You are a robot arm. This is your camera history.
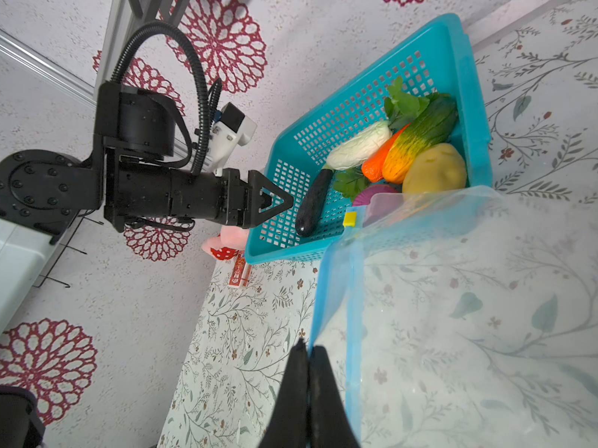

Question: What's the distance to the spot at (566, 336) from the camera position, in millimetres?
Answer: ~195 mm.

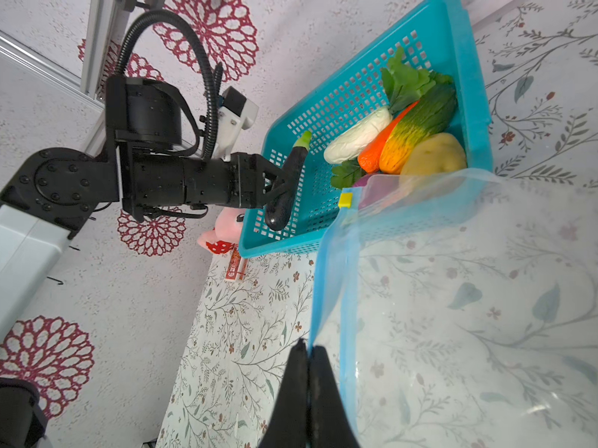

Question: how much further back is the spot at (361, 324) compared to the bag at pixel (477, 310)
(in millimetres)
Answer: ~84 mm.

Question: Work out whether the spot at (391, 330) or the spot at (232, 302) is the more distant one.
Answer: The spot at (232, 302).

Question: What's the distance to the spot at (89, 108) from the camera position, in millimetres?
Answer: ~676 mm.

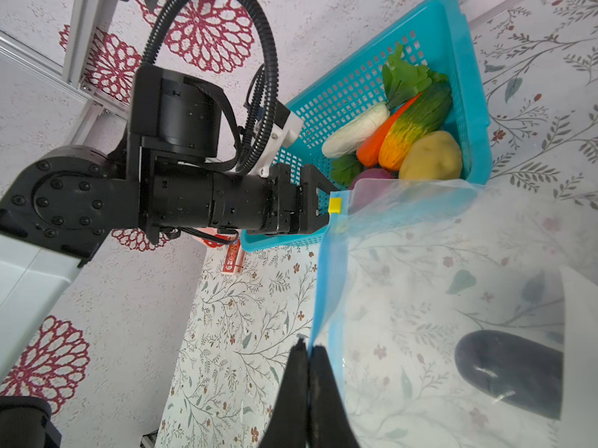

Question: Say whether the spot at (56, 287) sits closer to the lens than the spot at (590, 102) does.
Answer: Yes.

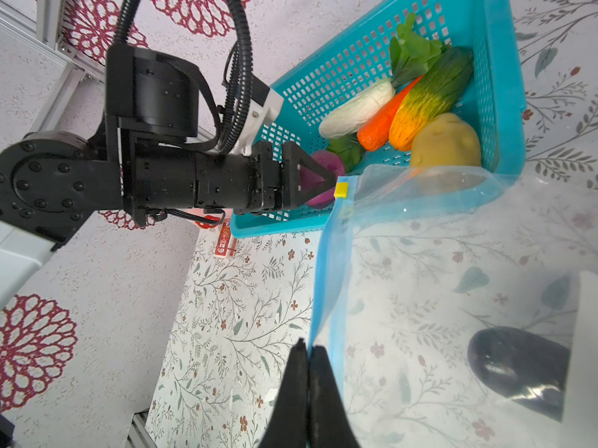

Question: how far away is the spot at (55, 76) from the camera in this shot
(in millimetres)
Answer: ~593 mm.

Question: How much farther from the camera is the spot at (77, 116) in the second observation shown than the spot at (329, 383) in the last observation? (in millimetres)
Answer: 583 mm.

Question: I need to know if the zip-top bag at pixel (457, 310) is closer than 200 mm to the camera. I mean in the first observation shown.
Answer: No.

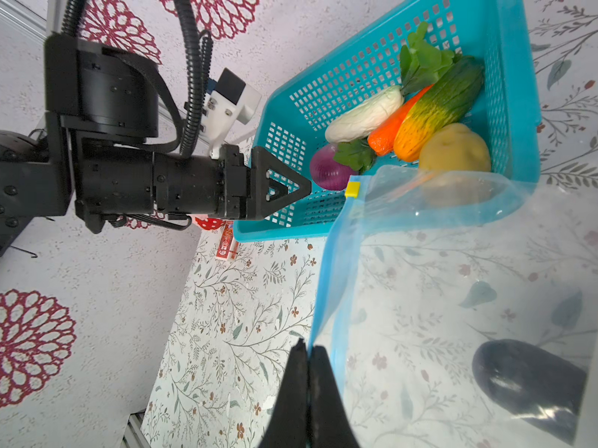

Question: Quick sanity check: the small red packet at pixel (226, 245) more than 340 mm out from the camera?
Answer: Yes.

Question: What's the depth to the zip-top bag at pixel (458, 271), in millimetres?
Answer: ~229 mm.

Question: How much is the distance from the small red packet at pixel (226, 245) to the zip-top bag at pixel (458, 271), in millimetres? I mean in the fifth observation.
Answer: ~454 mm.

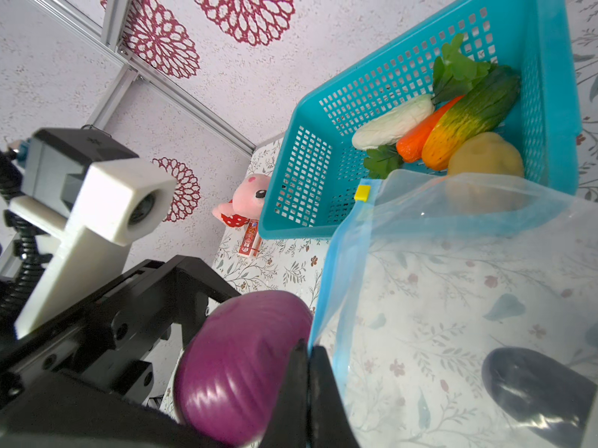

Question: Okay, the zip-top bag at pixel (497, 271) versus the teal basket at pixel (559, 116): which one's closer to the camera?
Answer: The teal basket.

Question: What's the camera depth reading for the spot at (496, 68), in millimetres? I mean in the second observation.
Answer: ~301 mm.

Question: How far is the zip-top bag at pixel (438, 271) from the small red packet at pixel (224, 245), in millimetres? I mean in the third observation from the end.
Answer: ~435 mm.

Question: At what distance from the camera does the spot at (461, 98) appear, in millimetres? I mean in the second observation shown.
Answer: ~212 mm.

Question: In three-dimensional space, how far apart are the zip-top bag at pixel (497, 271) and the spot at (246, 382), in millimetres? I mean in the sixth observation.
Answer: ~248 mm.

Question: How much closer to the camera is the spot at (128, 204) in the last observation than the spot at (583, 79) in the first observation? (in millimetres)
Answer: 143 mm.

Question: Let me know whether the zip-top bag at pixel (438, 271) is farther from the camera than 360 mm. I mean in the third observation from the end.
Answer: No.

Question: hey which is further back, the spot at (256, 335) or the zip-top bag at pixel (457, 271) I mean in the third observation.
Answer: The spot at (256, 335).

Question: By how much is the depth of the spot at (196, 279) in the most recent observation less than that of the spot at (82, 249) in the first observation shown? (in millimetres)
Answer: 455 mm.

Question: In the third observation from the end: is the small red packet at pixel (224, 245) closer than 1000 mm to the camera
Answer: Yes.

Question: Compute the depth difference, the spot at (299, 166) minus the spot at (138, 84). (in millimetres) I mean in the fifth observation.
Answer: ~273 mm.

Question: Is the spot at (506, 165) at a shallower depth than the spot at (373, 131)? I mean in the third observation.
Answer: Yes.

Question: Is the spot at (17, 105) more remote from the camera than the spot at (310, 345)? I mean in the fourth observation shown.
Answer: Yes.

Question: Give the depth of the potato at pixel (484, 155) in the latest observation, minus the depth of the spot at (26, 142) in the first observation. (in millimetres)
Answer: -358 mm.

